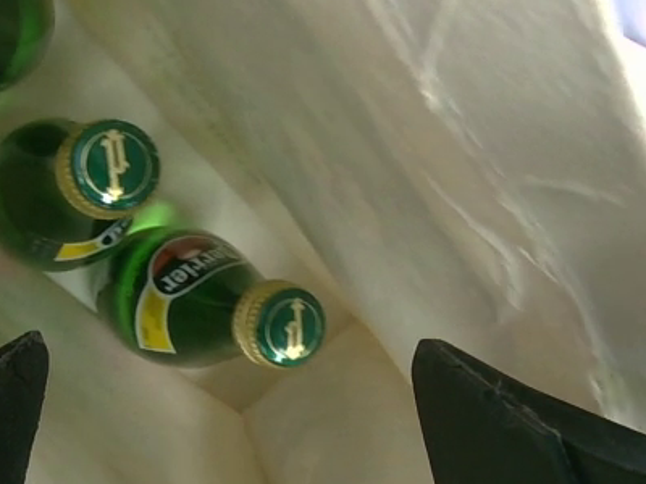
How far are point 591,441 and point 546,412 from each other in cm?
1.3

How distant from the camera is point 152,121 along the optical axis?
13.95 inches

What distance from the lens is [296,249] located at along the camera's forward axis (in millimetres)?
393

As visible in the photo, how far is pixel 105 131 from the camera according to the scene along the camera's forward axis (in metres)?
0.17

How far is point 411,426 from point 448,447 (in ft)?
0.51

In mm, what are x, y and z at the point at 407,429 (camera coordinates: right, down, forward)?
(36, 82, 277)

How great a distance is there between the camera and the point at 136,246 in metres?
0.27

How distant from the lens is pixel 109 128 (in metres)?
0.17

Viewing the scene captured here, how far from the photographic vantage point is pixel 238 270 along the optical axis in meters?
0.24

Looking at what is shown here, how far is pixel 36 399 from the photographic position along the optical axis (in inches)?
5.24

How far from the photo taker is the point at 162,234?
27.6cm

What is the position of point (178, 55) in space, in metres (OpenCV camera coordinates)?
(-0.069, -0.089, 0.300)

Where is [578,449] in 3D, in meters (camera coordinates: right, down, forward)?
(0.033, 0.027, 0.085)

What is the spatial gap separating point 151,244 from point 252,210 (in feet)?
0.39

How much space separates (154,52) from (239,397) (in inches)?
7.83

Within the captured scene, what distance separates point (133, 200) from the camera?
0.17 meters

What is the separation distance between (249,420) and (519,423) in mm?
282

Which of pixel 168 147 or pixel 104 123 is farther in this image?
pixel 168 147

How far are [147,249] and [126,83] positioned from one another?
5.12 inches
